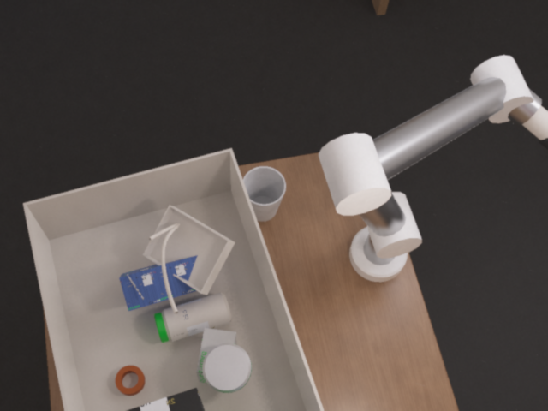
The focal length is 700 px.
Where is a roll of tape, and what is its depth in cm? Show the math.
Pixel: (126, 372)
Edge pixels: (130, 365), (130, 395)
Apparent span = 395 - 365 = 30 px
True span: about 5.4 cm
Depth = focal length * true span / apparent span = 700 * 5.4 / 30 = 126.0 cm
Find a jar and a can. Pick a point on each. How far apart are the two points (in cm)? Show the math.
Jar: pixel (193, 318), depth: about 131.4 cm
Can: pixel (227, 367), depth: about 121.4 cm
Difference in the image plane: about 10.0 cm
Depth difference = 131.4 - 121.4 = 10.0 cm
Total distance = sqrt(difference in the image plane^2 + depth difference^2) = sqrt(10.0^2 + 10.0^2) = 14.1 cm
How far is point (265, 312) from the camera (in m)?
1.388
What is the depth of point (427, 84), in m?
2.544
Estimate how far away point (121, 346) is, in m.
1.346
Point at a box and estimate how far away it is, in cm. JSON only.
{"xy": [155, 282], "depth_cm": 129.8}
